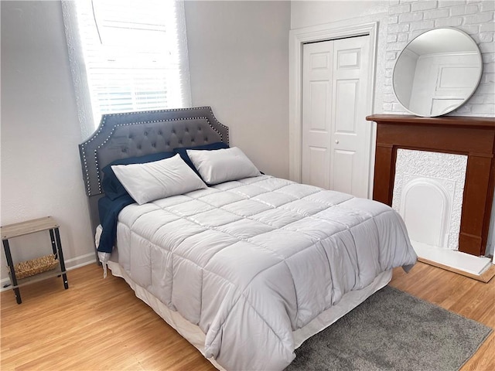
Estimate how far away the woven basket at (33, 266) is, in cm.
279.1
